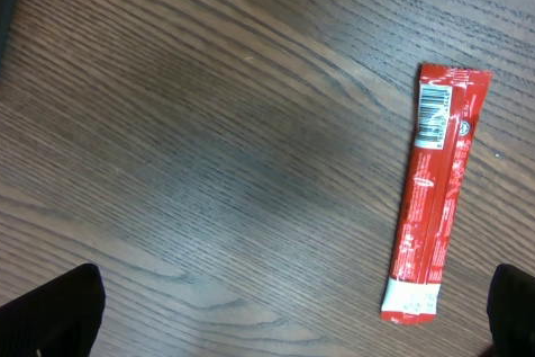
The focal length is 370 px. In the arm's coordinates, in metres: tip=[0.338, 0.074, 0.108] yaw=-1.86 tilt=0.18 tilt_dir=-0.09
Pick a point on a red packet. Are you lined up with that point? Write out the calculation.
Red packet: pixel (454, 87)
Going straight down, the gripper lands at: (295, 158)
Error right in the picture ≈ 0.081 m
Error up in the picture ≈ 0.042 m
Picture right, in the arm's axes = (cos(yaw), sin(yaw)) = (cos(-1.86), sin(-1.86)) = (-0.285, -0.958)
Picture up, in the arm's axes = (-sin(yaw), cos(yaw)) = (0.958, -0.285)
Move = error right × picture right + error up × picture up = 0.081 × (-0.285, -0.958) + 0.042 × (0.958, -0.285) = (0.017, -0.090) m
Goal = tip + move = (0.338, 0.074) + (0.017, -0.090) = (0.355, -0.016) m
Length of the move = √(0.017² + (-0.090)²) = 0.092 m
Lined up (within 0.02 m)? 0.092 ≥ 0.02, so no
